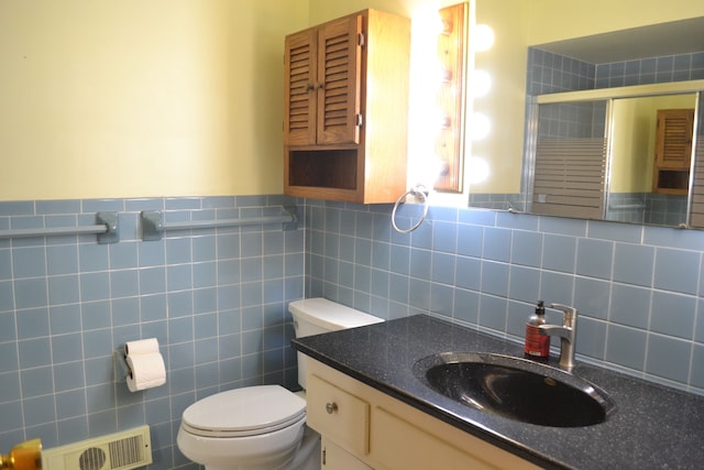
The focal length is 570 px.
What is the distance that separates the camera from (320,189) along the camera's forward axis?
2.19 metres

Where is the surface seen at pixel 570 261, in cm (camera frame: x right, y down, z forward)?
(61, 7, 159)

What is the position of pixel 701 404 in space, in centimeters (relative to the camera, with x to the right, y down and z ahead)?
(79, 38, 128)

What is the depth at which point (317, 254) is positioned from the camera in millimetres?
2600

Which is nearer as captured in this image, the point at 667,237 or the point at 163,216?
the point at 667,237

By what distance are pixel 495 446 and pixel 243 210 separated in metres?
1.58

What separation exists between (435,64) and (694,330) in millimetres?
1147

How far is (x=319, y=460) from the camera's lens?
7.32ft

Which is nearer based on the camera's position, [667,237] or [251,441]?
[667,237]

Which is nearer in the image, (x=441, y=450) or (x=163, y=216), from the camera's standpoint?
(x=441, y=450)

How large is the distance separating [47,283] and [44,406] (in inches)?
17.5

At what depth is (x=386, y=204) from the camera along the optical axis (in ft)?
7.18

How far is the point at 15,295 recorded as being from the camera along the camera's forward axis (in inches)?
76.5

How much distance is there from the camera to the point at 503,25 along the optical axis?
5.72ft

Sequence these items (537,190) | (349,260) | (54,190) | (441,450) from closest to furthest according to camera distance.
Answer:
(441,450), (537,190), (54,190), (349,260)

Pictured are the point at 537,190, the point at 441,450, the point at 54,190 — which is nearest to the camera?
the point at 441,450

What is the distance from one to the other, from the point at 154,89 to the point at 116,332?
0.93 meters

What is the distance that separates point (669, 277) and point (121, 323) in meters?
1.84

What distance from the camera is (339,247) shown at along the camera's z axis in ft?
8.05

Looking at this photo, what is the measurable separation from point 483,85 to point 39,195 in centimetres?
154

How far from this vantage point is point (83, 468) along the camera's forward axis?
2105 mm

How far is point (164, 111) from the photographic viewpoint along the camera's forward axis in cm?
219

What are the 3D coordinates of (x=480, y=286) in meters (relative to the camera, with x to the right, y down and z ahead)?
(0.41, 0.17, 1.84)
